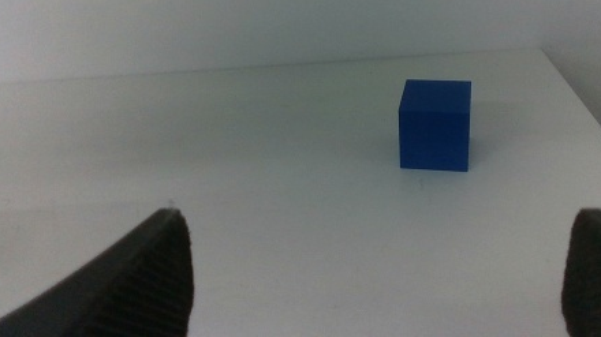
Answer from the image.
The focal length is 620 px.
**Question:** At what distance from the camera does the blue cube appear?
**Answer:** Approximately 17.6 in

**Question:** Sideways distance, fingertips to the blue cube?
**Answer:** 2.3 in to the right

